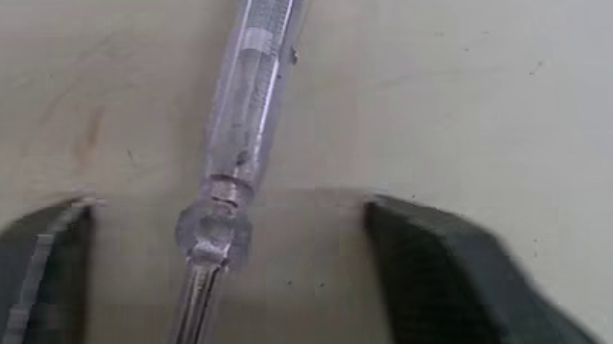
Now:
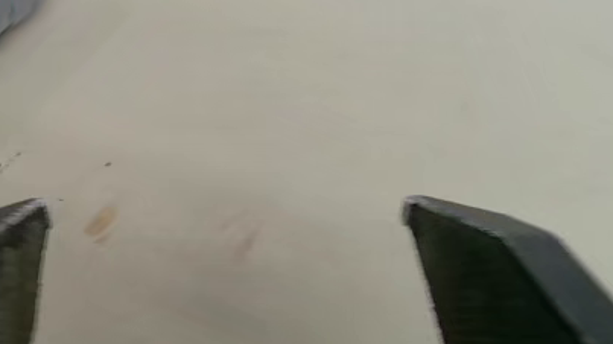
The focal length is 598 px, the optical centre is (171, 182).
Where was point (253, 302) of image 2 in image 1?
[116, 227]
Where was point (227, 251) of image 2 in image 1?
[56, 153]
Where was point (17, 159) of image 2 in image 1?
out of view
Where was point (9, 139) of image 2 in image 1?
out of view
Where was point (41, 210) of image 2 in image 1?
on the gripper
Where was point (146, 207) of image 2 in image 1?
out of view
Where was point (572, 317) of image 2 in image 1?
on the gripper
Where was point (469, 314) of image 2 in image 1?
on the gripper
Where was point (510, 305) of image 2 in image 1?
on the gripper
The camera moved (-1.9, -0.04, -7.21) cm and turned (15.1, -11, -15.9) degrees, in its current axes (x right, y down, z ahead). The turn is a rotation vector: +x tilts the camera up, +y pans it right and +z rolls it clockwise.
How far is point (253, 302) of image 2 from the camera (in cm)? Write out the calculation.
Same point in image 1: (116, 227)
Lens distortion: small
With the camera's turn undone = (116, 227) rotated by (-15.1, 11, 15.9) degrees = (197, 389)
Shift in y = 389 - 302 = 87 px
Pixels from centre = 389 - 182 = 207 px
Depth = (focal length * move down - pixels from centre * move ahead) / shift = (598 * (-0.04) - 207 * (-7.21)) / 87 = (-23.92 - (-1492.47)) / 87 = 1468.55 / 87 = 16.9 cm
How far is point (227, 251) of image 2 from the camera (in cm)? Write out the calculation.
Same point in image 1: (56, 153)
Lens distortion: small
With the camera's turn undone = (56, 153) rotated by (-15.1, 11, 15.9) degrees = (161, 295)
Shift in x = 161 - 227 = -66 px
Pixels from centre = 161 - 171 = -10 px
Depth = (focal length * move right - pixels from centre * move ahead) / shift = (598 * (-1.9) - (-10) * (-7.21)) / (-66) = (-1136.2 - 72.1) / (-66) = -1208.3 / (-66) = 18.3 cm
